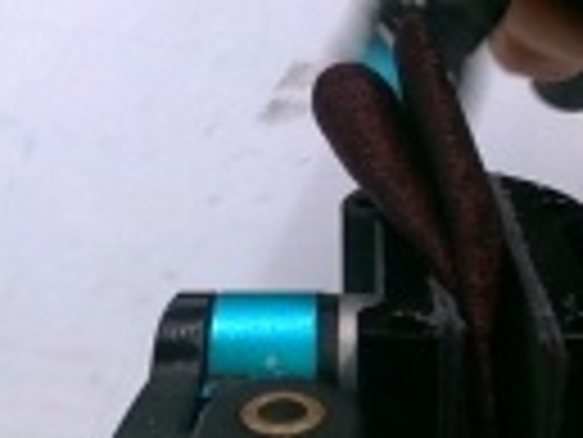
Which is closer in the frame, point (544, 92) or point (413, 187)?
point (413, 187)

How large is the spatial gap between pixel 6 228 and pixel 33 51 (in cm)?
12.4

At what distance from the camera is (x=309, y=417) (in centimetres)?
7.1

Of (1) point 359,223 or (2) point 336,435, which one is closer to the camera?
(2) point 336,435

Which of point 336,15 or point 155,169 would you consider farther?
point 336,15

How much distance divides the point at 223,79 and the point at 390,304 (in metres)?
0.36

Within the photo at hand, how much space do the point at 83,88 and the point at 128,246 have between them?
0.11m

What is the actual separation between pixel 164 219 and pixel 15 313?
66 mm

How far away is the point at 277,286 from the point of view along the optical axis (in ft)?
1.13

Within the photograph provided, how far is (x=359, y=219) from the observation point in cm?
10.4

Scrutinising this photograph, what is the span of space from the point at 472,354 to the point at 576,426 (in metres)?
0.01

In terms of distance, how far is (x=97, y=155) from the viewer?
1.319ft

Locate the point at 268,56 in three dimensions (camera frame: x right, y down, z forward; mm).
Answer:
(-10, -76, 462)

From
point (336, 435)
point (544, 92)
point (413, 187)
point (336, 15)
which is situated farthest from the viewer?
point (336, 15)

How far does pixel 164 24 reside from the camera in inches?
18.98

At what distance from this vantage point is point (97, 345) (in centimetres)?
32.5

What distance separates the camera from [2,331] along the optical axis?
33.0cm

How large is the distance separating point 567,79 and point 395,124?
0.620ft

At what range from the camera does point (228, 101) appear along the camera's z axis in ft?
1.42

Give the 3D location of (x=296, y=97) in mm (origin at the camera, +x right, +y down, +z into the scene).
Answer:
(3, -54, 435)

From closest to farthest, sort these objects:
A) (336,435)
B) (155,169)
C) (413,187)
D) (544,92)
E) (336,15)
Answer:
(336,435), (413,187), (544,92), (155,169), (336,15)

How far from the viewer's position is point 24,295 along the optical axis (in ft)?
1.12

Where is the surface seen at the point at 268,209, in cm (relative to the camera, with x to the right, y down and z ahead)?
(-0.8, -0.3, 37.7)
